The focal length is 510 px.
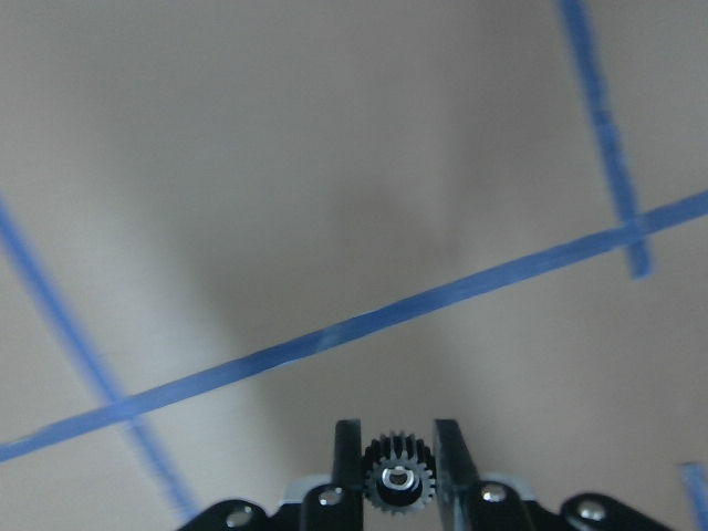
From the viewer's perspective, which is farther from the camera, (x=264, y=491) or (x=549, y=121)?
(x=264, y=491)

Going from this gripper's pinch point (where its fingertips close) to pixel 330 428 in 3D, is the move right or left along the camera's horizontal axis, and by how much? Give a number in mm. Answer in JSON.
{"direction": "left", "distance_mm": 26}

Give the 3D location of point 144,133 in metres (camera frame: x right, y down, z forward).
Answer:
(-0.091, -0.057, 0.219)

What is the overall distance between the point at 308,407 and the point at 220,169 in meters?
0.123

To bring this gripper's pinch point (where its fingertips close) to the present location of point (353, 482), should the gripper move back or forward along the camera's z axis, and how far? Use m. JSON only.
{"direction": "back", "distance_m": 0.039}

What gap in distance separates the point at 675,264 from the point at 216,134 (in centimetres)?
21.3

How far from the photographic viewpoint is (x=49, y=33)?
0.208m

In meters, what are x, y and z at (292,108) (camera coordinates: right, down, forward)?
(-0.027, -0.066, 0.215)

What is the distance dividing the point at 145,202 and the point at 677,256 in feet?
0.788

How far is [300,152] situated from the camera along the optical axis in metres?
0.220

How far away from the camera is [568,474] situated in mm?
268

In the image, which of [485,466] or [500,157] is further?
[485,466]

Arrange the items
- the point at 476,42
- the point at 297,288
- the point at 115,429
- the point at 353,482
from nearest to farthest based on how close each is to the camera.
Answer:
the point at 353,482 → the point at 476,42 → the point at 297,288 → the point at 115,429

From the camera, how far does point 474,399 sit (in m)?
0.255

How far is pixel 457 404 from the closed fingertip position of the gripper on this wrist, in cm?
10.4

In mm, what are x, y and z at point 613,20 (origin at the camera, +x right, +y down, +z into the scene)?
(102, -98, 203)

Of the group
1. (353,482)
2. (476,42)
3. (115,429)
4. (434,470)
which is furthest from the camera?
(115,429)

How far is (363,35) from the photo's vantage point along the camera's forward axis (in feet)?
0.676

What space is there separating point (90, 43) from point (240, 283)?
11.7cm

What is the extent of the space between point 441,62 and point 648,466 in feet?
0.749

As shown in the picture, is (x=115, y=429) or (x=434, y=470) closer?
(x=434, y=470)

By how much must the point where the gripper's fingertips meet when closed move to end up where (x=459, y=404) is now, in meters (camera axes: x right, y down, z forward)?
(0.039, 0.011, 0.096)

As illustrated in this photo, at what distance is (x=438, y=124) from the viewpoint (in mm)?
216

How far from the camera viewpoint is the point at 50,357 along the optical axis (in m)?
0.251

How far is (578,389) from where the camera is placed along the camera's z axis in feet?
0.830

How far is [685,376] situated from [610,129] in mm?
128

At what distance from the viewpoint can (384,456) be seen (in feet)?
0.509
